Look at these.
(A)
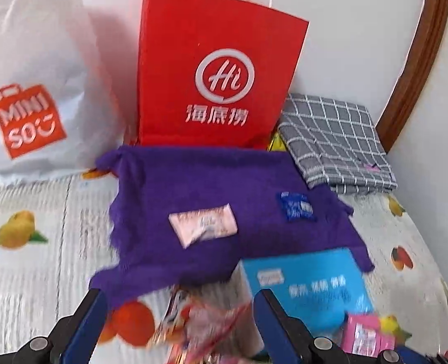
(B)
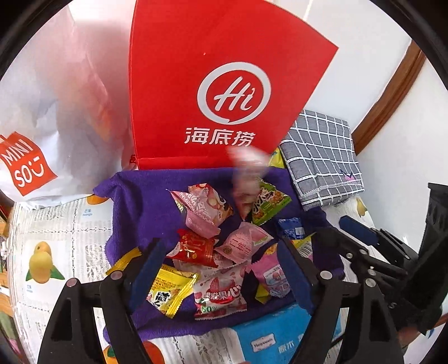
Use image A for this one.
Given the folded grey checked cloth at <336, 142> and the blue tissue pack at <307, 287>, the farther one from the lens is the folded grey checked cloth.
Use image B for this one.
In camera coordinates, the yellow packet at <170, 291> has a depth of 0.149 meters.
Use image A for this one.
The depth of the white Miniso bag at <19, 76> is 0.198 meters.
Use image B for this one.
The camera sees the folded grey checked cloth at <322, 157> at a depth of 0.339 meters.
